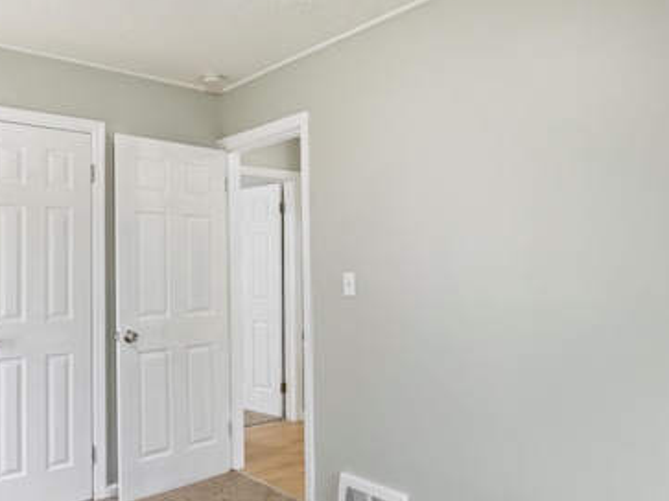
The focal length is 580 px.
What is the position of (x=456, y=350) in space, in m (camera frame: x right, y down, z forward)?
(0.48, 0.41, 2.44)

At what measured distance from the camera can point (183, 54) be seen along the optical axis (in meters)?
3.03

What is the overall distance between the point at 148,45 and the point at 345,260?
1486mm

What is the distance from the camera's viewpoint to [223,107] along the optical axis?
3.69 meters

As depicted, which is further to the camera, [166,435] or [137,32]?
[166,435]

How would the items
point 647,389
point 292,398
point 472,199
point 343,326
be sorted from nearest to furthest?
1. point 647,389
2. point 472,199
3. point 343,326
4. point 292,398

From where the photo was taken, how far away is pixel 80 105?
10.1 feet

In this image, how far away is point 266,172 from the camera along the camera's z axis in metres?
4.74

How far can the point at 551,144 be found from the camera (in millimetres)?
2191

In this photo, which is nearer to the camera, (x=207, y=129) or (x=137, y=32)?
(x=137, y=32)

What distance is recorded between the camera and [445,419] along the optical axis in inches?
97.2

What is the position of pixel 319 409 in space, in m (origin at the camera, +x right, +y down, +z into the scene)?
(-0.09, 0.82, 2.98)

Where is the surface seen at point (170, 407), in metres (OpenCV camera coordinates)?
(-0.96, 0.92, 3.25)

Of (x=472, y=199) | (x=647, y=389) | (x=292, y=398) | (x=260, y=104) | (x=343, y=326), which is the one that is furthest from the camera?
(x=292, y=398)

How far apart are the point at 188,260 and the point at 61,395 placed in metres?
1.04

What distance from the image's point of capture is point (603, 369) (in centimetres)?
206

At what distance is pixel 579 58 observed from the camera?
6.99 ft

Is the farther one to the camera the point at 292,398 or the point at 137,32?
the point at 292,398

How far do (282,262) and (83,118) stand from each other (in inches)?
90.4

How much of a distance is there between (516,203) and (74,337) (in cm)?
226

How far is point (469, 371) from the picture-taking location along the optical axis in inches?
94.4

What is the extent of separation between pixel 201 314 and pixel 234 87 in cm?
143

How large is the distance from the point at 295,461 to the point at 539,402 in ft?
6.75
